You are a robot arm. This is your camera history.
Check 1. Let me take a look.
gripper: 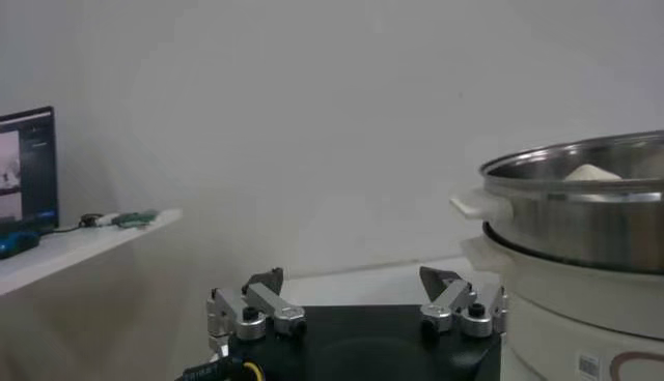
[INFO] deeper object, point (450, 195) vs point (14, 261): point (450, 195)
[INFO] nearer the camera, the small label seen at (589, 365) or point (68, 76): the small label seen at (589, 365)
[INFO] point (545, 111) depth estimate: 25.2 inches
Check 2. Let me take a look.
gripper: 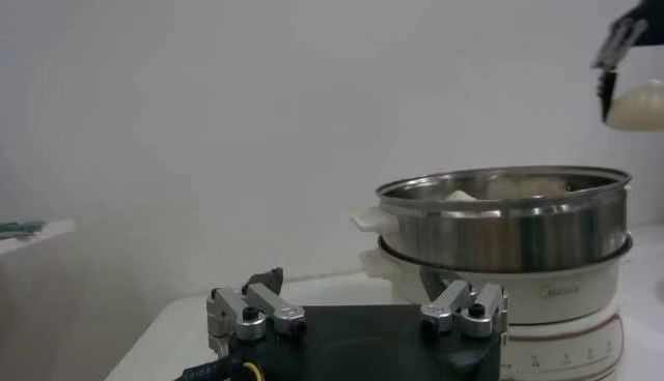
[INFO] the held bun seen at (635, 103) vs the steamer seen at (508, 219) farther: the held bun
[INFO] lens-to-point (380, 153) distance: 29.6 inches
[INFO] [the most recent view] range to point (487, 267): 13.0 inches
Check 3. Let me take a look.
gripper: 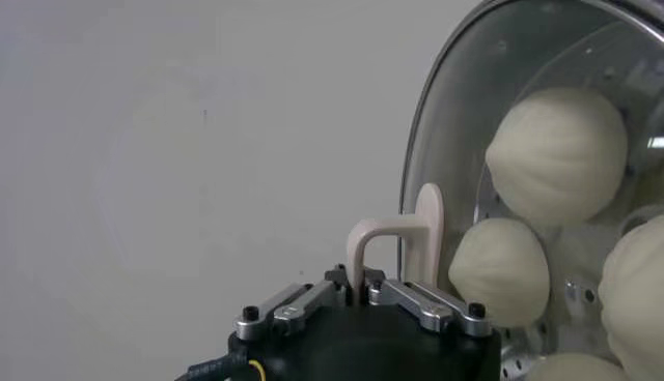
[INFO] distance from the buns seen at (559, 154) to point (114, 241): 20.8 inches
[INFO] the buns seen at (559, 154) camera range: 6.8 inches
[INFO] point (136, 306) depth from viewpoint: 19.1 inches
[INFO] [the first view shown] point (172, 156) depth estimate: 29.2 inches
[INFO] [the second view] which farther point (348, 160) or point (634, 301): point (348, 160)
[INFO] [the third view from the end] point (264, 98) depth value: 27.2 inches
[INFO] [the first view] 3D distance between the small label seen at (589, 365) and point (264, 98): 25.2 inches
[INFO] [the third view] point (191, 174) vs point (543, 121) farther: point (191, 174)
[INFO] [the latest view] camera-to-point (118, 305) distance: 19.0 inches
